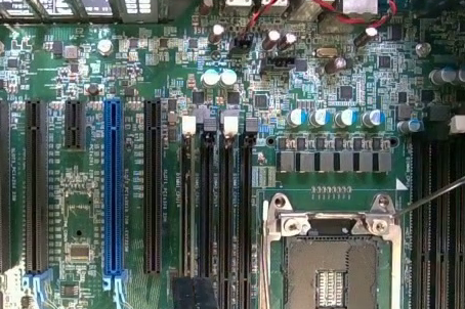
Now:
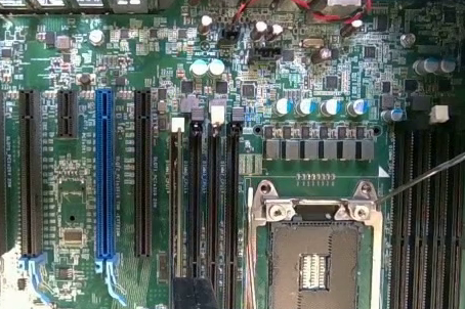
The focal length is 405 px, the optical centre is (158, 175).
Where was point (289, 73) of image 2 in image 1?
[302, 83]
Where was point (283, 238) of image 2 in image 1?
[298, 254]
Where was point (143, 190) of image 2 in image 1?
[153, 204]
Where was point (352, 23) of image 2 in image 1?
[367, 31]
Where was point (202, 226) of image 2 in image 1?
[214, 241]
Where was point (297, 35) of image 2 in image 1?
[310, 44]
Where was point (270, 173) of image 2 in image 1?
[285, 186]
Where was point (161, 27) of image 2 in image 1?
[171, 36]
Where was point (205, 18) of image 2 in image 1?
[216, 28]
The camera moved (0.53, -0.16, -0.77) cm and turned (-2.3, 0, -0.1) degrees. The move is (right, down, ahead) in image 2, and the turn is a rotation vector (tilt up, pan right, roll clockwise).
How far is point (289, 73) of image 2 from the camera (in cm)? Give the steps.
Same point in image 1: (302, 83)
Lens distortion: small
With the camera's turn undone = (302, 83) rotated by (2.3, 0, 0.1) degrees = (304, 66)
Parallax in x = 304 - 289 = 15 px
Pixels from centre = 304 - 158 = 146 px
Depth = (focal length · move right - pixels from centre · move ahead) / parallax = (405 · 0.53 - 146 · (-0.77)) / 15 = (214.65 - (-112.42)) / 15 = 327.07 / 15 = 21.8 cm
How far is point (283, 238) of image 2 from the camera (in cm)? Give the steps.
Same point in image 1: (298, 254)
Lens distortion: small
With the camera's turn undone = (298, 254) rotated by (2.3, 0, 0.1) degrees = (297, 237)
Parallax in x = 297 - 283 = 14 px
Pixels from centre = 297 - 158 = 139 px
Depth = (focal length · move right - pixels from centre · move ahead) / parallax = (405 · 0.53 - 139 · (-0.77)) / 14 = (214.65 - (-107.03)) / 14 = 321.68 / 14 = 23.0 cm
